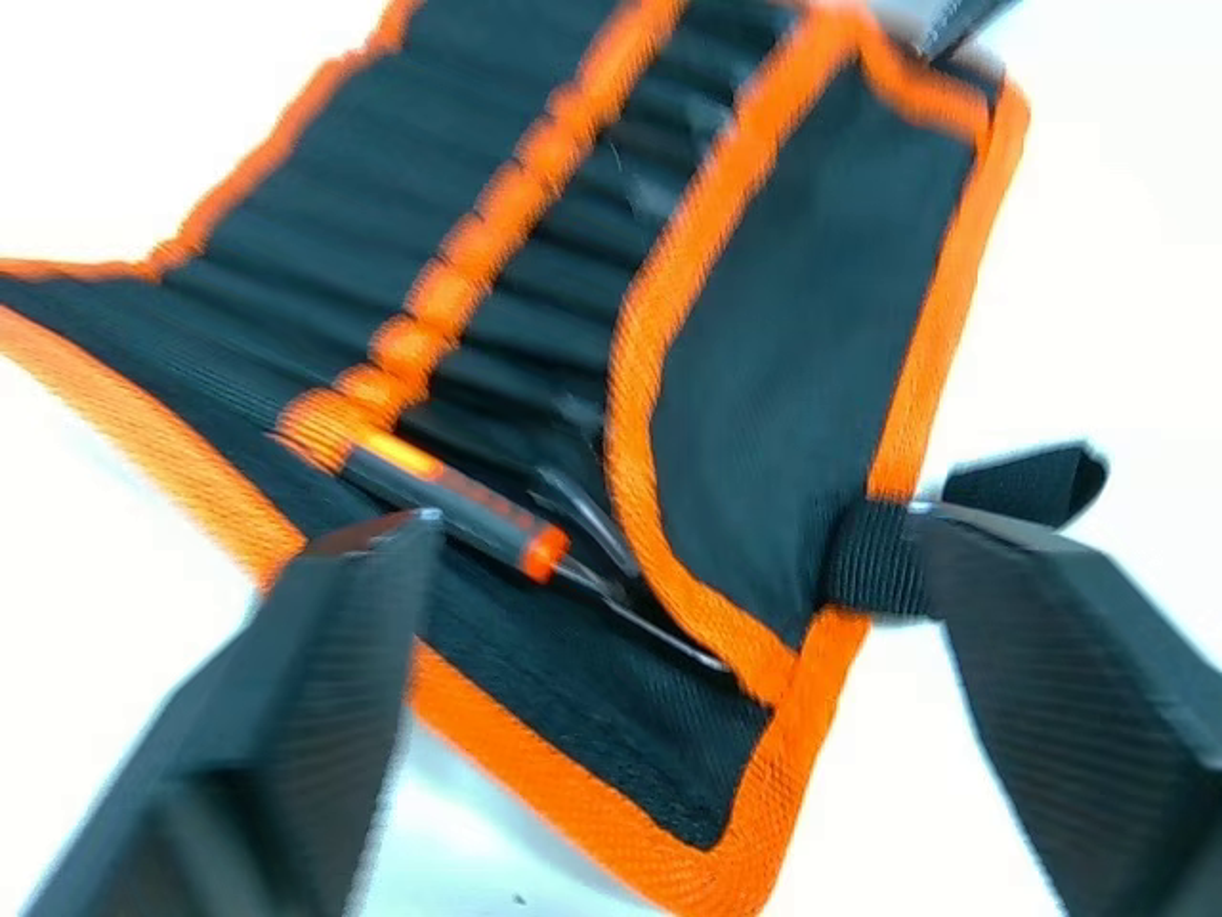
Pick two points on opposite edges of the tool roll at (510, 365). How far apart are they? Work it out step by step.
Real span: about 17.2 cm
Edge pixels: (174, 241), (881, 503)
Apparent span = sqrt((881 - 174)^2 + (503 - 241)^2) = 754 px
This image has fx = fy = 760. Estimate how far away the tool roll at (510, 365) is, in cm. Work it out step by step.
Depth = focal length * real span / apparent span = 760 * 17.2 / 754 = 17.3 cm
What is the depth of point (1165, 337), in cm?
17.4
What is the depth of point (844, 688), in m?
0.139
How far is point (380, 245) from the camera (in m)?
0.173
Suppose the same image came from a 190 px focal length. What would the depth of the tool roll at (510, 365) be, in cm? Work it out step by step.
Depth = focal length * real span / apparent span = 190 * 17.2 / 754 = 4.3 cm
